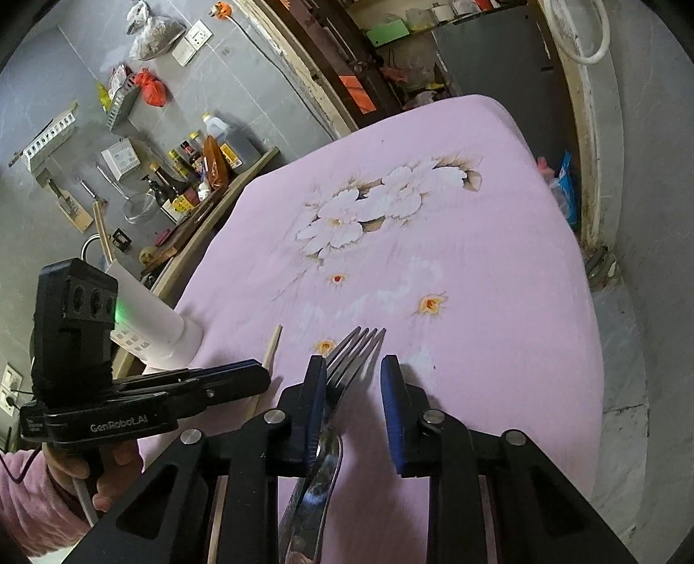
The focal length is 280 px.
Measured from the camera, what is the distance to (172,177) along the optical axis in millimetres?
840

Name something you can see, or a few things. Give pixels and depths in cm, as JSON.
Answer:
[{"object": "fork", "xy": [352, 357], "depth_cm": 14.1}, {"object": "spoon", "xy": [323, 462], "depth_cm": 10.7}]

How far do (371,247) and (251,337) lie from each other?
11.6 cm

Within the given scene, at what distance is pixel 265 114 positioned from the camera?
0.729m

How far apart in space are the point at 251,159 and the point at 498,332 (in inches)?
34.98

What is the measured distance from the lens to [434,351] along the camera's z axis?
0.120m

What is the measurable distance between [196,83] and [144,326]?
880 mm

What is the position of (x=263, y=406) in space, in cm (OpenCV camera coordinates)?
(-5.2, 7.6, 15.3)

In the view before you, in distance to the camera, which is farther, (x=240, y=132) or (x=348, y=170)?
(x=240, y=132)

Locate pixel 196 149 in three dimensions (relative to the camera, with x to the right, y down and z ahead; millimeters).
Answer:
(-569, -510, 855)

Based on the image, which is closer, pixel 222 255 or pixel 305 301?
pixel 305 301

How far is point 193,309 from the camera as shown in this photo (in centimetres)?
32.6

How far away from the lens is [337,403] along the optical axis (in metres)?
0.127

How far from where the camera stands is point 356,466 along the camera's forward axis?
101 millimetres

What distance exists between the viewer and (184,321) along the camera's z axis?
26.4 cm

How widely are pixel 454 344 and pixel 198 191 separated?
975mm

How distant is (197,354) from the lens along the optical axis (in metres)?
0.247

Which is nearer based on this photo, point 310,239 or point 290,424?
point 290,424
